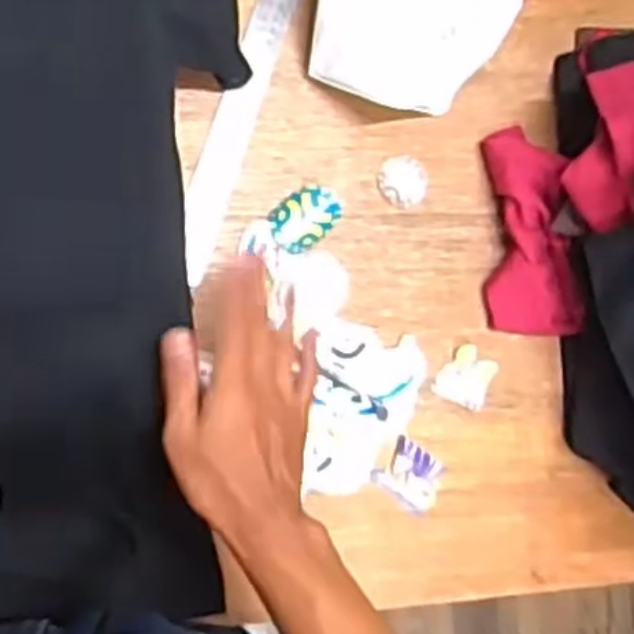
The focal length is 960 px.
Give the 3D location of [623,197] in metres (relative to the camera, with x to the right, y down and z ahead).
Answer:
(0.209, -0.083, 0.702)

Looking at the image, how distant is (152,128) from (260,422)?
0.210 metres

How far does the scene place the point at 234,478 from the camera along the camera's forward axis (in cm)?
57.8

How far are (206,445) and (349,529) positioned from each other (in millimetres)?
203

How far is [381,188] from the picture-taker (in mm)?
759

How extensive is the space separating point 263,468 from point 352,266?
9.05 inches

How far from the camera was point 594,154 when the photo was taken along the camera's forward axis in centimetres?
71.1

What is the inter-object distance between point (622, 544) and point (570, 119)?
0.338 meters

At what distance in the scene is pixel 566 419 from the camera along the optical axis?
0.789 meters

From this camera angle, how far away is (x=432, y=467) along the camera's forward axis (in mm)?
760

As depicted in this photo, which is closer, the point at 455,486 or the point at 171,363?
the point at 171,363

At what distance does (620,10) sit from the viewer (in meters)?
0.831

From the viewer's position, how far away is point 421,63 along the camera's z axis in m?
0.753

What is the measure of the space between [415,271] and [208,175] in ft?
0.588

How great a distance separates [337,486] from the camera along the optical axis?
0.742m

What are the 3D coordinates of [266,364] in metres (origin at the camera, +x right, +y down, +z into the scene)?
(-0.034, 0.031, 0.620)

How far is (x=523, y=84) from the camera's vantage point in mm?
790

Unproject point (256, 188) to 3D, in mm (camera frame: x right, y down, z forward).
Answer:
(-48, -99, 738)

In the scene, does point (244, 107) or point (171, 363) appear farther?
point (244, 107)

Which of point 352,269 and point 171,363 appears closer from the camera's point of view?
point 171,363

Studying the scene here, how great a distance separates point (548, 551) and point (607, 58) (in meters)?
0.386
